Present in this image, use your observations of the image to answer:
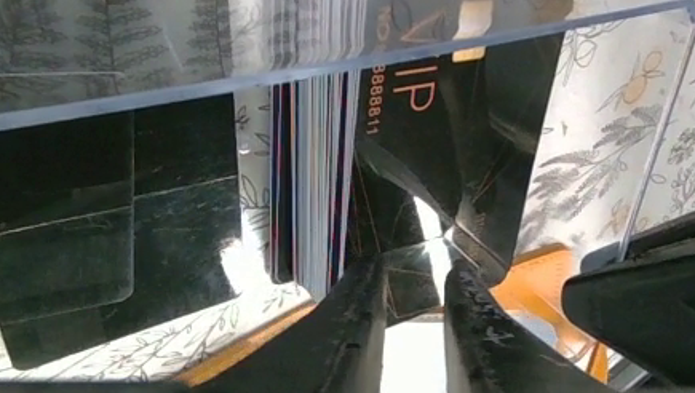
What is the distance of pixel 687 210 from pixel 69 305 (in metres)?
0.26

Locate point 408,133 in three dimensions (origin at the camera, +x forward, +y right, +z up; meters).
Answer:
(0.144, 0.013, 0.013)

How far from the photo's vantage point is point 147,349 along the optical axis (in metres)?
0.18

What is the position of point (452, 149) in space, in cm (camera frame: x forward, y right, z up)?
(15.3, 2.4, 1.1)

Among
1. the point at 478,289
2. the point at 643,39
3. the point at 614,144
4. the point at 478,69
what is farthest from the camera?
the point at 614,144

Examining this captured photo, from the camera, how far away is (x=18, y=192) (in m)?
0.14

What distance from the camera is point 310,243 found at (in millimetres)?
167

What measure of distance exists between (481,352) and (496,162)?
0.08m

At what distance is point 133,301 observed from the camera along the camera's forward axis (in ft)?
0.55

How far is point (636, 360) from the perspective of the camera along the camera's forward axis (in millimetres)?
149

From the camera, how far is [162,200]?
0.16 meters

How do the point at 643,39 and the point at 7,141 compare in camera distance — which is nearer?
the point at 7,141

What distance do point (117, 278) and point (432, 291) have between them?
0.07 meters

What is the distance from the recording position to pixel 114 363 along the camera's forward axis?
179 mm

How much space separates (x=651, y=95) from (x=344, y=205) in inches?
5.92

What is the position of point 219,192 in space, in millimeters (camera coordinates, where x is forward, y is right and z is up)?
(165, -29, 1)

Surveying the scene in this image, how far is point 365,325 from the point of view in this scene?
0.344ft

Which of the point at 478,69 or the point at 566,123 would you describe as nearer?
the point at 478,69

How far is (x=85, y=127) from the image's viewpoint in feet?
0.46

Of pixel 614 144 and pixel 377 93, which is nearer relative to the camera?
pixel 377 93

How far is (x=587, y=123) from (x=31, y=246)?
0.562 ft

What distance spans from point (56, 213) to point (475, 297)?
87 mm

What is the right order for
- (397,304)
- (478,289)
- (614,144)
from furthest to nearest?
(614,144) > (397,304) > (478,289)
